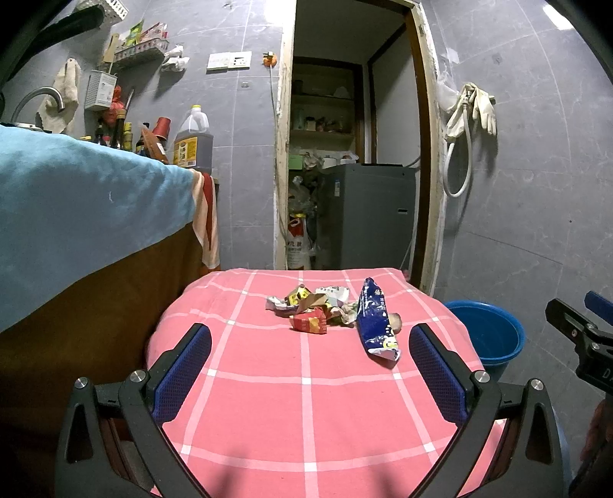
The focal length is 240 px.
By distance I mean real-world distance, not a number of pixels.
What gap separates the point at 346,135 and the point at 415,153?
2.905ft

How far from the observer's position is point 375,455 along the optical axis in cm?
14.0

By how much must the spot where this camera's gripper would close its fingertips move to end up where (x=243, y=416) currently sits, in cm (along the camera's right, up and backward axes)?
(-6.1, -11.5, -4.9)

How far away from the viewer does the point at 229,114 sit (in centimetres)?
70.9

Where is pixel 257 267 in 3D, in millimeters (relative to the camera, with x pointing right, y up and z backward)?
(-194, -36, -889)

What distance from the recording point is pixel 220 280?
44.0 centimetres

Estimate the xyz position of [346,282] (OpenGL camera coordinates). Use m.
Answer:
(0.085, -0.055, -0.519)

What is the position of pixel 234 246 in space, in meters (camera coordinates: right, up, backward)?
(-0.274, 0.045, -0.848)

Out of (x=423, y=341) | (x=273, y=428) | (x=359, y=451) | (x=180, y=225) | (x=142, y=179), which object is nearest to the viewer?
(x=423, y=341)

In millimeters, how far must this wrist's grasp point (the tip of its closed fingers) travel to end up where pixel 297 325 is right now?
192

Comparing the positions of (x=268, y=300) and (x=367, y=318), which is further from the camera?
(x=268, y=300)

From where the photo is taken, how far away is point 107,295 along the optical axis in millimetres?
190

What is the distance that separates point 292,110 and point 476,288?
2.023 m

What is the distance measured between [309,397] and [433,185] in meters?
1.059

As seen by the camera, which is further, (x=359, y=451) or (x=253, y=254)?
(x=253, y=254)

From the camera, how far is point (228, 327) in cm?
30.9

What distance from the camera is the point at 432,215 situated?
0.988 metres

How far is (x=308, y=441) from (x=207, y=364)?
14.5 centimetres

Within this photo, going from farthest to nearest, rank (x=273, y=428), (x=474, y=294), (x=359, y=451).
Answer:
(x=474, y=294), (x=273, y=428), (x=359, y=451)

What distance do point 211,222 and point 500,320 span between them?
878mm

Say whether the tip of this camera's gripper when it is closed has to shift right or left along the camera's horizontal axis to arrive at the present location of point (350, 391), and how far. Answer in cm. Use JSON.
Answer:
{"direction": "right", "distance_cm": 4.5}

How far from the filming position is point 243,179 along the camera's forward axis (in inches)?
31.05

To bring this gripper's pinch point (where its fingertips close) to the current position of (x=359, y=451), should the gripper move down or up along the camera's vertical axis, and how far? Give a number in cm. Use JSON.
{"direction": "down", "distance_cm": 12.9}

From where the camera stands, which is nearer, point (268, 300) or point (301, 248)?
point (268, 300)

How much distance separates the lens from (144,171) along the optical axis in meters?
0.247

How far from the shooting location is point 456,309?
554 millimetres

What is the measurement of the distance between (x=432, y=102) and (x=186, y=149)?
1.088 meters
